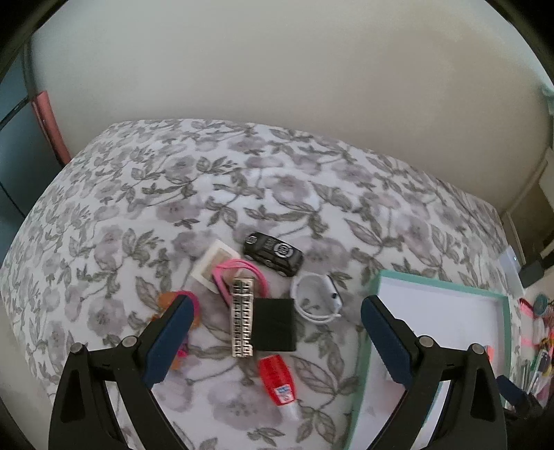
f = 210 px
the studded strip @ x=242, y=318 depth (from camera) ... 18.7 centimetres
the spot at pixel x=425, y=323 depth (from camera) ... 20.5 centimetres
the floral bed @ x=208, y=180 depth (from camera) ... 33.1 centimetres
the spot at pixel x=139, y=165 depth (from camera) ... 36.4 centimetres
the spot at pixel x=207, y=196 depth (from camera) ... 29.7 centimetres
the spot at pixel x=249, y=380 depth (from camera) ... 17.8 centimetres
